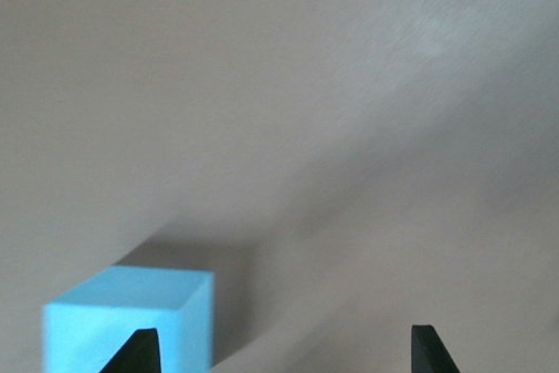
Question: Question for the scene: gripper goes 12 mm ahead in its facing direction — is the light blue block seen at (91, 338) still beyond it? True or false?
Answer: True

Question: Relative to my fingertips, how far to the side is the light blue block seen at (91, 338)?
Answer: Left by 90 mm

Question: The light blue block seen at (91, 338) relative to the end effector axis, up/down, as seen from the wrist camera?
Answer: Down by 15 mm

